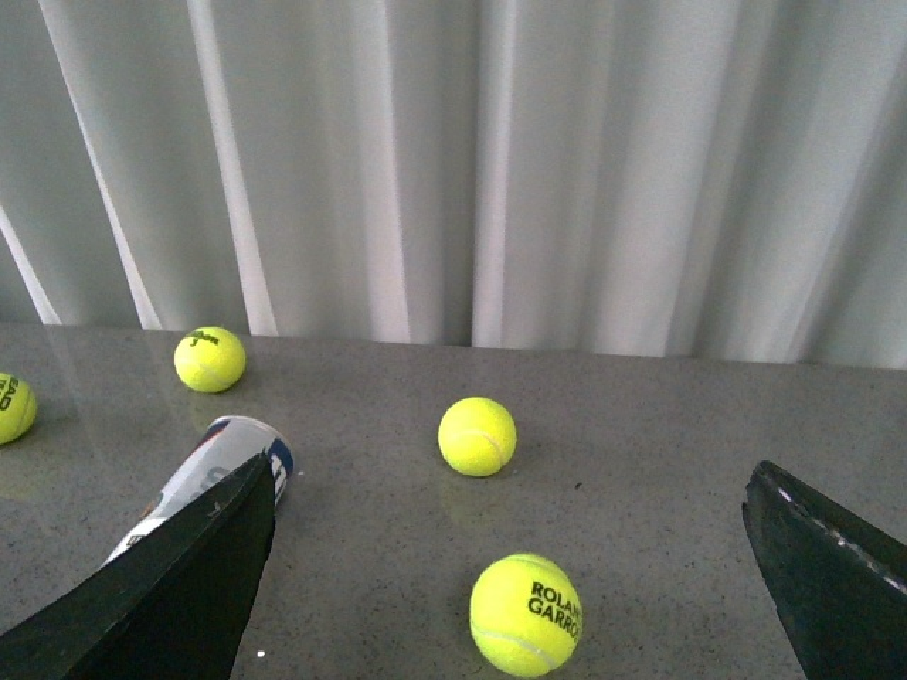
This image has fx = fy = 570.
Q: In the wrist camera's image, what's the vertical gap between the yellow ball near (x=525, y=605) and the gripper's pointing direction, in metres?
A: 0.220 m down.
Q: Looking at the image, is the can situated on the gripper's left or right?
A: Left.
Q: What distance along the pointing axis separates the jaws from the yellow ball near (x=525, y=605), in metres?
A: Around 0.129 m.
Q: In which direction and by how much should the end effector translate sideways to align with the yellow ball near (x=525, y=605), in metres?
A: 0.032 m right.
